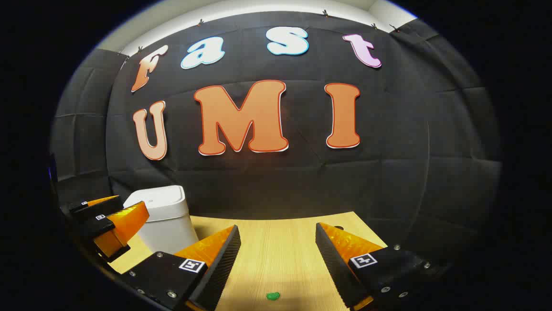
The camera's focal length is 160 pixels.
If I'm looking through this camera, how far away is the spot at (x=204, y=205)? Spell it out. Sixty-seven centimetres
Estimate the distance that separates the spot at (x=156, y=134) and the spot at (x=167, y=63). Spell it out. Forty-six centimetres
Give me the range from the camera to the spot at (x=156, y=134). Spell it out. Sixty centimetres
